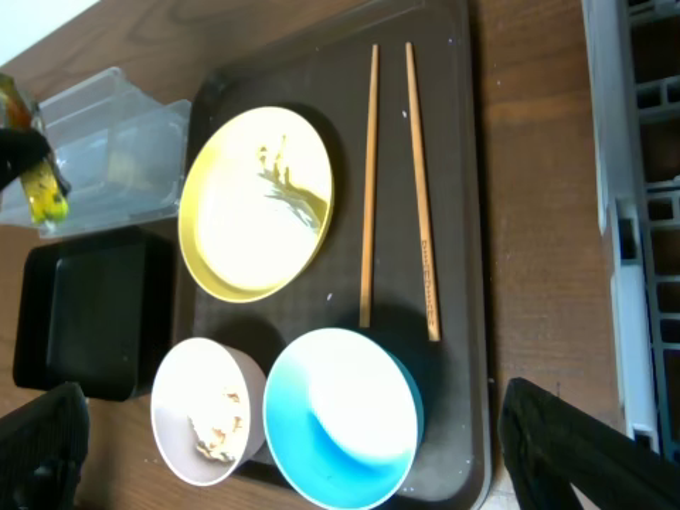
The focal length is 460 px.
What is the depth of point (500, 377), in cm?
29.8
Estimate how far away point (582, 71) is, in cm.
29.8
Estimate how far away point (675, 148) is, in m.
0.257
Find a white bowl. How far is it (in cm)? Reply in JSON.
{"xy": [201, 366], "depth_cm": 42.3}
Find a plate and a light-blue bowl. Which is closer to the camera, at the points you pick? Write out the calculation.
Plate: at (255, 210), depth: about 44.5 cm
Light-blue bowl: at (343, 411), depth: about 35.6 cm
Comparison: 35.6 < 44.5
Closer to the camera: light-blue bowl
